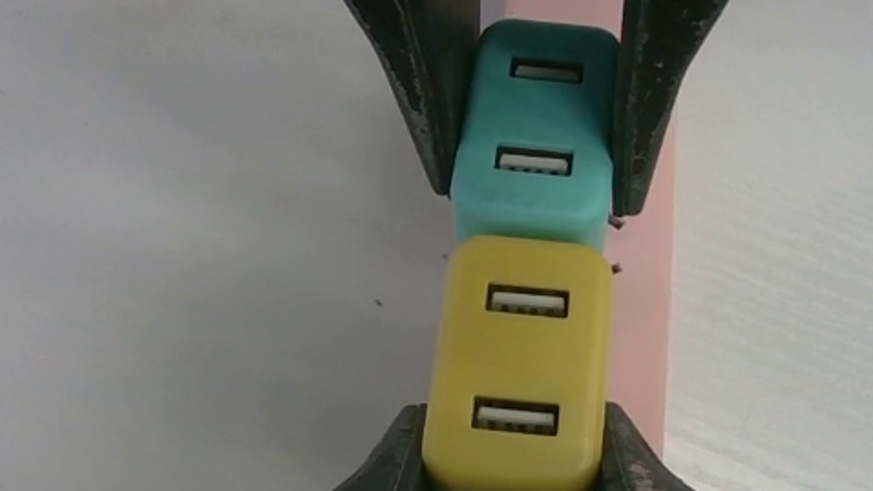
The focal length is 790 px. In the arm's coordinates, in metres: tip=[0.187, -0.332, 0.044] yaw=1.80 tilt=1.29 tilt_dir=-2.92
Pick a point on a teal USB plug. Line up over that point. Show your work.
Teal USB plug: pixel (534, 154)
Spot straight below the gripper: (517, 420)
Offset right in the image ≈ 0.001 m
Offset up in the image ≈ 0.033 m
Image right, in the arm's axes = (cos(yaw), sin(yaw)) = (cos(1.80), sin(1.80)) = (-0.227, 0.974)
Image up, in the arm's axes = (-sin(yaw), cos(yaw)) = (-0.974, -0.227)
Move = offset right * image right + offset up * image up = 0.001 * (-0.227, 0.974) + 0.033 * (-0.974, -0.227) = (-0.032, -0.007) m
Goal = tip + move = (0.187, -0.332) + (-0.032, -0.007) = (0.155, -0.339) m
Distance to move = sqrt((-0.032)^2 + (-0.007)^2) = 0.033 m
Lined up before moving (within 0.02 m)? 0.033 >= 0.02, so no
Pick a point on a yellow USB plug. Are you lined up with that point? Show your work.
Yellow USB plug: pixel (517, 391)
Spot straight below the gripper: (517, 420)
Offset right in the image ≈ -0.001 m
Offset up in the image ≈ -0.007 m (as if seen from straight overhead; perspective puts the point's pixel above the landing spot)
Image right, in the arm's axes = (cos(yaw), sin(yaw)) = (cos(1.80), sin(1.80)) = (-0.227, 0.974)
Image up, in the arm's axes = (-sin(yaw), cos(yaw)) = (-0.974, -0.227)
Move = offset right * image right + offset up * image up = -0.001 * (-0.227, 0.974) + (-0.007) * (-0.974, -0.227) = (0.007, 0.001) m
Goal = tip + move = (0.187, -0.332) + (0.007, 0.001) = (0.194, -0.331) m
Distance to move = sqrt(0.007^2 + 0.001^2) = 0.007 m
Lined up (within 0.02 m)? 0.007 < 0.02, so yes
